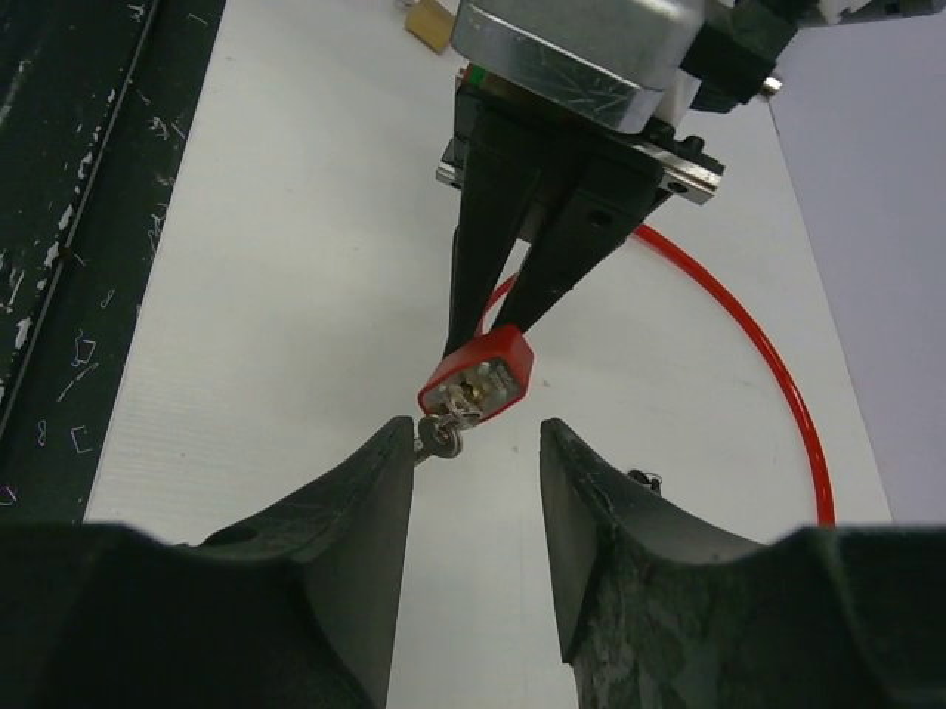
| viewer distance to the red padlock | 175 mm. |
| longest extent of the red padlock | 40 mm. |
